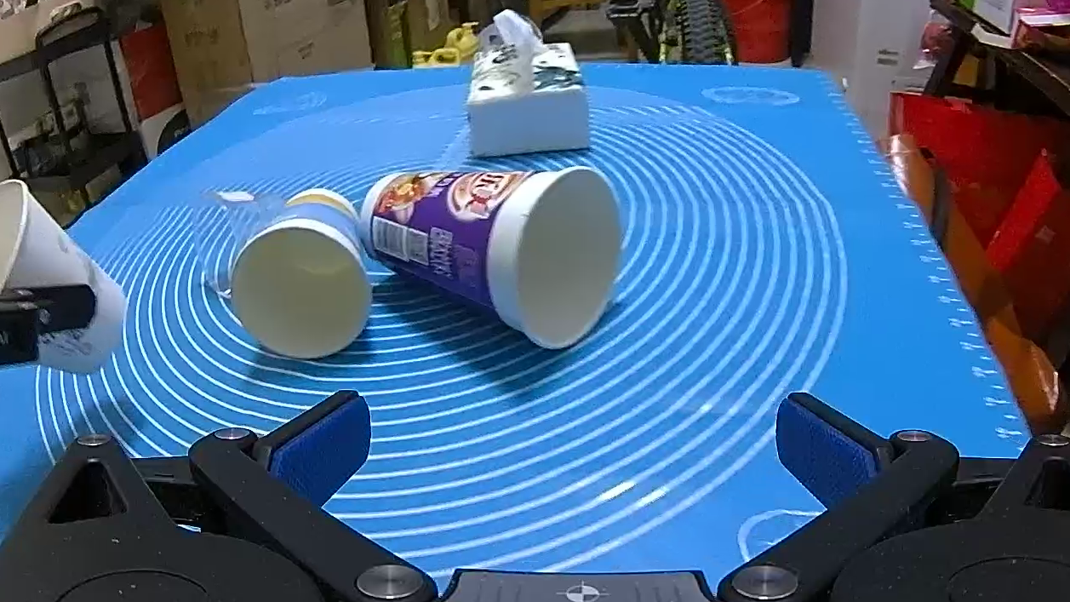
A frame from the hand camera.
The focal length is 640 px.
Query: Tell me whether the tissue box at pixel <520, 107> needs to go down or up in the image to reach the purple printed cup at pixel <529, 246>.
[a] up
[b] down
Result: b
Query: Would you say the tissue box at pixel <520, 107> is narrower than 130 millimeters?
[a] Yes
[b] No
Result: a
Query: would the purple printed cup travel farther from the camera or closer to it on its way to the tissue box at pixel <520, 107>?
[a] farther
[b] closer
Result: a
